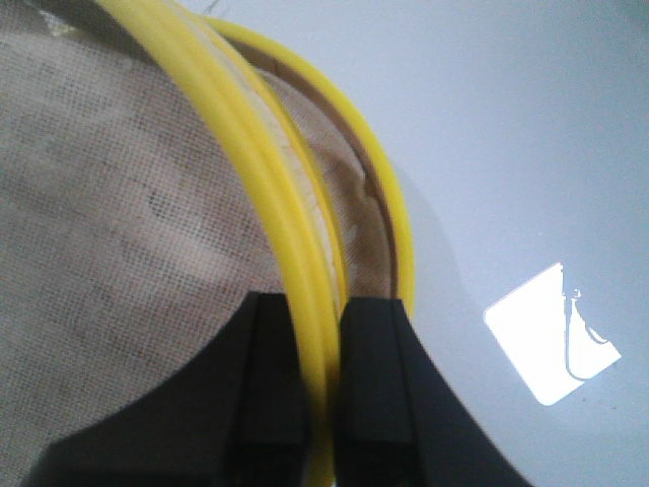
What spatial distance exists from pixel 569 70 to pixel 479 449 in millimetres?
251

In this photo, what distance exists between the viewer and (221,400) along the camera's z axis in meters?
0.07

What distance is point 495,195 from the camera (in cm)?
26.2

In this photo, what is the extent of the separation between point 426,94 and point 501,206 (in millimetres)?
71

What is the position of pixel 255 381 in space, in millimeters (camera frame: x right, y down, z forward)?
(-12, 27, 84)

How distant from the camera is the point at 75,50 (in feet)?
0.47

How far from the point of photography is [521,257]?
0.850ft

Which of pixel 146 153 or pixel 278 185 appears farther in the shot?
pixel 146 153

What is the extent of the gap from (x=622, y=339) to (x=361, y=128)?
17.0 cm

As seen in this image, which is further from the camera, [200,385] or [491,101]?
[491,101]

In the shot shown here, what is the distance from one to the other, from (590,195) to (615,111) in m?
0.05

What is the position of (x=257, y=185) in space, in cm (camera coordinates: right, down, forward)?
(-1.2, -0.6, 8.8)

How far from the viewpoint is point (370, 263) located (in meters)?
0.24

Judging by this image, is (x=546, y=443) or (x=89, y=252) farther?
(x=546, y=443)

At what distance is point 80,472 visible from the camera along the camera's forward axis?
0.192ft

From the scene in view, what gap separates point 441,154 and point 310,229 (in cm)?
18.7

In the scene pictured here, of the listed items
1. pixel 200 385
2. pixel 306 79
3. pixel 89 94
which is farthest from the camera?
pixel 306 79

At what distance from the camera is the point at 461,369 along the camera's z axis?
0.25 meters

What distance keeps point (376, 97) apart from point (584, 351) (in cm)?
16.9

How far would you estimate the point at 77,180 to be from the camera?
5.73 inches

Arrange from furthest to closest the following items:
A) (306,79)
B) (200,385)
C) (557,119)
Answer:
(557,119), (306,79), (200,385)

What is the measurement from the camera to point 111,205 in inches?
5.73

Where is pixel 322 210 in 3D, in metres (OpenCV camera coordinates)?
(-0.001, -0.002, 0.110)
